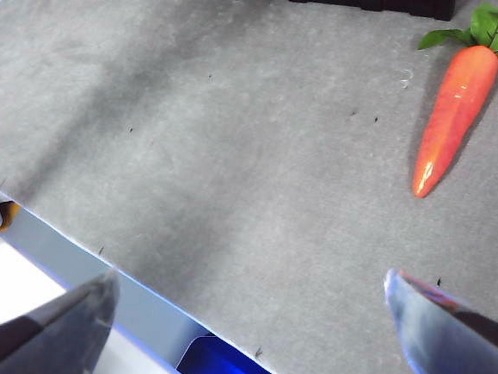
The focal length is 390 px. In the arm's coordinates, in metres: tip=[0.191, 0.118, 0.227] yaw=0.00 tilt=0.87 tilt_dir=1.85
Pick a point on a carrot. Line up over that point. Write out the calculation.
Carrot: pixel (456, 107)
Where the gripper would land: (333, 349)
Gap right in the image ≈ 0.123 m
Gap up in the image ≈ 0.185 m
Image right, in the arm's axes = (cos(yaw), sin(yaw)) = (cos(0.00), sin(0.00)) = (1.000, 0.000)
Image up, in the arm's axes = (-sin(yaw), cos(yaw)) = (0.000, 1.000)
Move = gap right × image right + gap up × image up = 0.123 × (1.000, 0.000) + 0.185 × (0.000, 1.000) = (0.123, 0.185) m
New position = tip + move = (0.191, 0.118) + (0.123, 0.185) = (0.314, 0.303) m
Length of the move = √(0.123² + 0.185²) = 0.222 m
Lined up already (within 0.02 m)? 0.222 ≥ 0.02, so no
